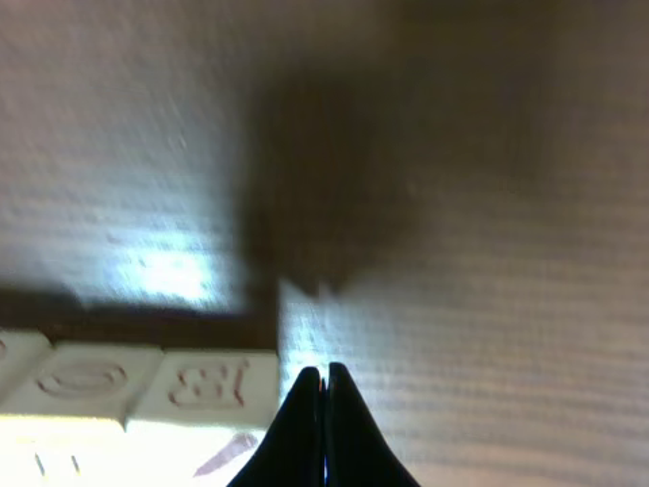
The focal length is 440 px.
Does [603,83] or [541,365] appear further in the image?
[541,365]

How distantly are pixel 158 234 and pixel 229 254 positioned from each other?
0.059 feet

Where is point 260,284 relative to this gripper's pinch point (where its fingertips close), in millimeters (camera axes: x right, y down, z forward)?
(-14, -24, 19)

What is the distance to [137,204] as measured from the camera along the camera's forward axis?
10.6 centimetres

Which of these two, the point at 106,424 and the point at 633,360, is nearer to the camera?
the point at 106,424

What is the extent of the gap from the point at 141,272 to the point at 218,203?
27 millimetres

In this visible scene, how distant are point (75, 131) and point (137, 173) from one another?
0.017m

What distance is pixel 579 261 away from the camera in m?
0.117

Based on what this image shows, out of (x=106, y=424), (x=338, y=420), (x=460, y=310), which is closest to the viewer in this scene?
(x=338, y=420)

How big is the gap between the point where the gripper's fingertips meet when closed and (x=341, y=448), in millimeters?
34

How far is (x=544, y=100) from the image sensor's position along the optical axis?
0.346 feet

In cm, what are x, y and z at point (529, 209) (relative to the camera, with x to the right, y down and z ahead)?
(5.2, -0.9, 11.3)

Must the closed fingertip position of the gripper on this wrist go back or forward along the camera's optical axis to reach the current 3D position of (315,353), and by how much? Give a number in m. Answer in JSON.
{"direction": "forward", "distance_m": 0.025}

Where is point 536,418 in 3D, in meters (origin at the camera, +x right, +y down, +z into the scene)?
(0.062, 0.052, 0.130)

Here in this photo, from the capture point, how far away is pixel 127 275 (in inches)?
4.36

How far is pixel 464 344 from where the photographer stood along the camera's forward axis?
12.2 cm

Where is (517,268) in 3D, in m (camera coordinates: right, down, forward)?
(0.051, 0.007, 0.117)

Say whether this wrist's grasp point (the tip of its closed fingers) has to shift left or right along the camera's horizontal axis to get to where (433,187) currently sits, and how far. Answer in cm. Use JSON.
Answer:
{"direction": "right", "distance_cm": 2.9}

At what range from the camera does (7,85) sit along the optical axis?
97mm

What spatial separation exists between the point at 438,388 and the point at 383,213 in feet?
0.178

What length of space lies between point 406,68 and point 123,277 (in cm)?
8.6

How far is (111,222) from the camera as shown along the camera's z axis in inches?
4.21

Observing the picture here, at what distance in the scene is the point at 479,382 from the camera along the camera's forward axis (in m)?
0.126

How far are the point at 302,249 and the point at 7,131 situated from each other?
75mm

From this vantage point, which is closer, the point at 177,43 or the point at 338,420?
the point at 338,420

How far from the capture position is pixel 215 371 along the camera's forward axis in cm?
11.1

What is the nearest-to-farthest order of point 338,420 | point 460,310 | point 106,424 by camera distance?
point 338,420 → point 106,424 → point 460,310
